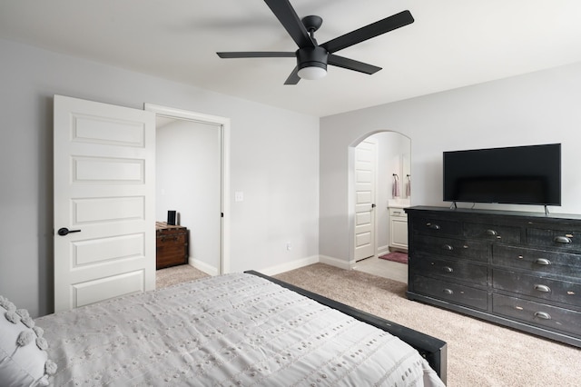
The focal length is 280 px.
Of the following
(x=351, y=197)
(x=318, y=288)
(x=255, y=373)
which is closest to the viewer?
(x=255, y=373)

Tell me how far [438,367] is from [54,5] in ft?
10.1

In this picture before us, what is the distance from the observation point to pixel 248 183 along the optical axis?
396 centimetres

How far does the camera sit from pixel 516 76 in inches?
117

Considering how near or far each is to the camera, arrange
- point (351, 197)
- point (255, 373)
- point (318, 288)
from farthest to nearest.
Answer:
point (351, 197) > point (318, 288) > point (255, 373)

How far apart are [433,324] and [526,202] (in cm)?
149

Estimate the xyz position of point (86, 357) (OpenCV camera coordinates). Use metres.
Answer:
(-0.81, 0.65, 1.12)

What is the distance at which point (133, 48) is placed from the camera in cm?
244

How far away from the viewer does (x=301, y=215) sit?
15.4ft

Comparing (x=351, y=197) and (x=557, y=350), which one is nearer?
(x=557, y=350)

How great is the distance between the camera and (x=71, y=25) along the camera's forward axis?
82.8 inches

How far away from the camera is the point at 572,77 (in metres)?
2.68

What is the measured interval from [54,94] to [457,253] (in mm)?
4131

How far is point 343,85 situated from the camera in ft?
10.8

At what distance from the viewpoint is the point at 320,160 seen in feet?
16.2

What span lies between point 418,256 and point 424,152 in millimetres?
1343

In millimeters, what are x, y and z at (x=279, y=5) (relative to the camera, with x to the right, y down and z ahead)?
(-56, -929, 1404)

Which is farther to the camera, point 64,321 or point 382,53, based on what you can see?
point 382,53

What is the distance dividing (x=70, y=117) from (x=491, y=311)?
4.26m

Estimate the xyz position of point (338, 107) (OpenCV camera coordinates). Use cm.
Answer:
(72, -129, 426)

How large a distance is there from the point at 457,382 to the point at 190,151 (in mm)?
4495

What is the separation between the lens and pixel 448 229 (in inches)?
118

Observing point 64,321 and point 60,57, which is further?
point 60,57
